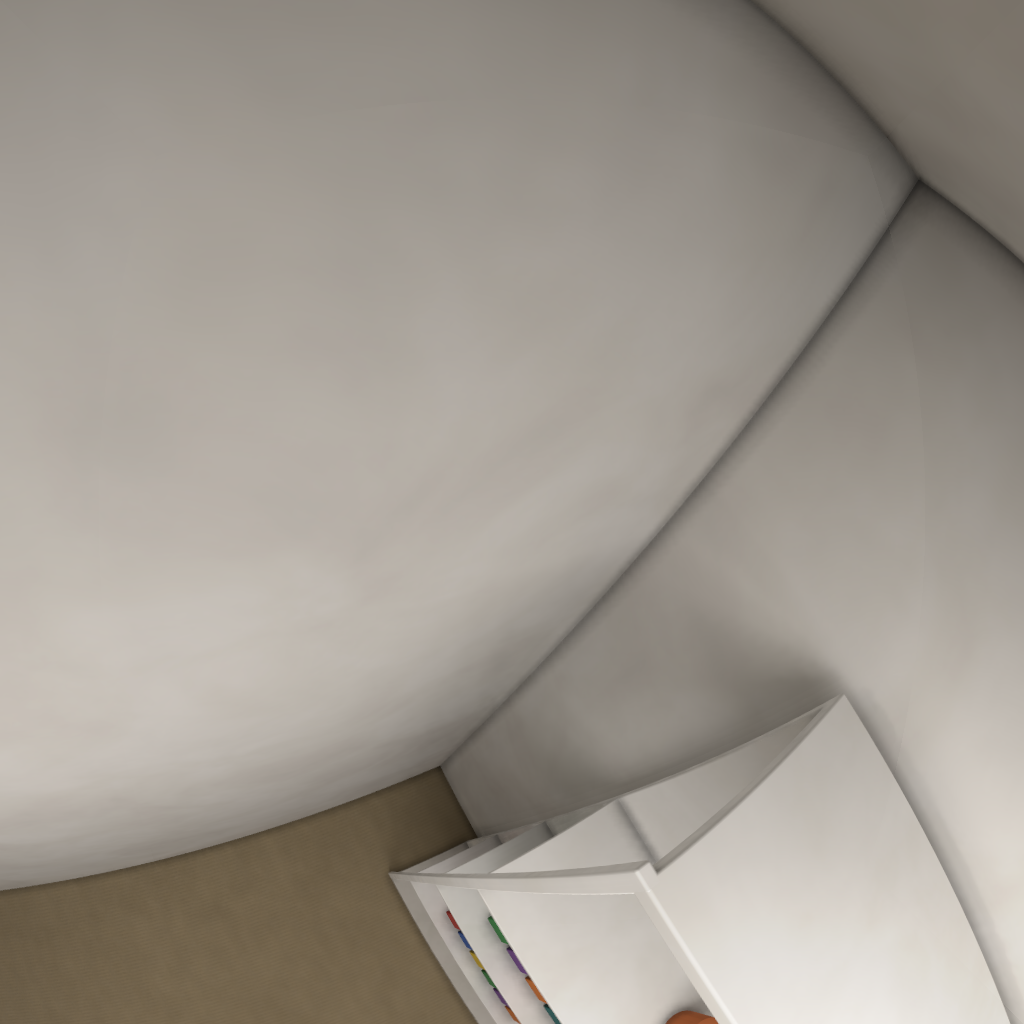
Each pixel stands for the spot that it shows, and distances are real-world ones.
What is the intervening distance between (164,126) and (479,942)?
164.7 cm

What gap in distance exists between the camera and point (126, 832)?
0.992 metres

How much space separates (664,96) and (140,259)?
30.7cm

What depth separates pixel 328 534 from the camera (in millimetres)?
447

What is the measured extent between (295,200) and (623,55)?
0.196 m

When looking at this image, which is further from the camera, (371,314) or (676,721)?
(676,721)

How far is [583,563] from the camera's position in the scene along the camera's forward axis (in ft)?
2.806

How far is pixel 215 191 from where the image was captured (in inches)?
7.24

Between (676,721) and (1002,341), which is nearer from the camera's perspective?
(1002,341)

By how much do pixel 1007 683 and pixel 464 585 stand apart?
747mm

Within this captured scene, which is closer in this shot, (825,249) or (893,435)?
(825,249)

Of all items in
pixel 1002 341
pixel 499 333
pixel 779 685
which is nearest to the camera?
pixel 499 333

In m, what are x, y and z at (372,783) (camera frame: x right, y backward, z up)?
(-0.568, -1.899, -1.106)

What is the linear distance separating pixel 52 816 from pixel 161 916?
4.812ft

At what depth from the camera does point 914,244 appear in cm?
44.6

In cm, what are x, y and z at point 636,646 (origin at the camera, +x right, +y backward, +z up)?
(25.6, -103.9, -27.7)

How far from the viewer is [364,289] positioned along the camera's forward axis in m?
0.275

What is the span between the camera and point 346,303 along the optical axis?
0.276 m

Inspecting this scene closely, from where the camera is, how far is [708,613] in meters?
0.864

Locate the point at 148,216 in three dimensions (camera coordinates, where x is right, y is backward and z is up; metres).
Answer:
(-0.166, -0.174, 0.135)

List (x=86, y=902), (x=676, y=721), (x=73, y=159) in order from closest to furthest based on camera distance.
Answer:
1. (x=73, y=159)
2. (x=676, y=721)
3. (x=86, y=902)

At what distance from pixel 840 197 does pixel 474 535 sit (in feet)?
1.772

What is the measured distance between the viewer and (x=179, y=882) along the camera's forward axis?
1.577 m
